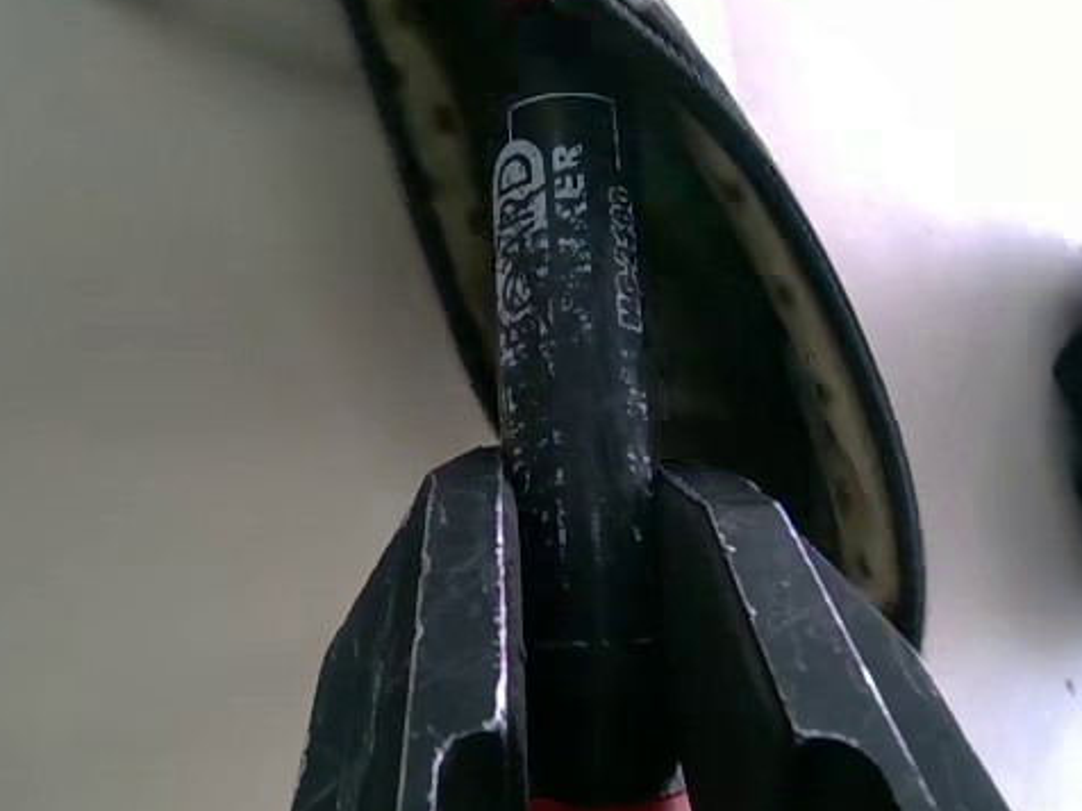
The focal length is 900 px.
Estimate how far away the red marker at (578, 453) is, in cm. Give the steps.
Actual size ≈ 1.5 cm
Endpoints: (505, 459), (650, 449)
Size in the image = √((650 − 505)² + (459 − 449)²) = 145 px
Distance from the camera = focal length × actual size / size in the image = 900 × 1.5 / 145 = 9.3 cm
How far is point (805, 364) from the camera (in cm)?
12.3
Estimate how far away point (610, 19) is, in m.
0.097
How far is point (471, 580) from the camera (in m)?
0.069
